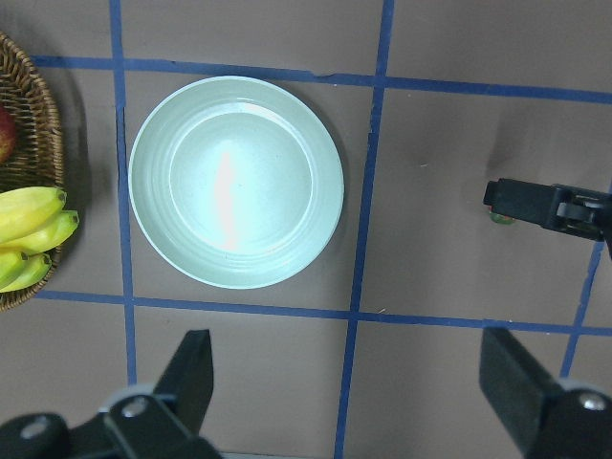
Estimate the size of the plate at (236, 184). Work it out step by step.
Physical size ~ 19.6 cm
Opposite edges: (129, 182), (342, 182)
Size in the image = 342 - 129 = 213 px
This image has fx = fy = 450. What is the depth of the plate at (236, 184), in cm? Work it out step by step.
Distance from the camera = focal length * physical size / size in the image = 450 * 19.6 / 213 = 41.4 cm
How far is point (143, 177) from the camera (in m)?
0.415
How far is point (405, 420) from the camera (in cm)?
51.0
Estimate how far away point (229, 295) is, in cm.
46.8
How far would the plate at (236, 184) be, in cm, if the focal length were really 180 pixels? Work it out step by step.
Distance from the camera = focal length * physical size / size in the image = 180 * 19.6 / 213 = 16.6 cm
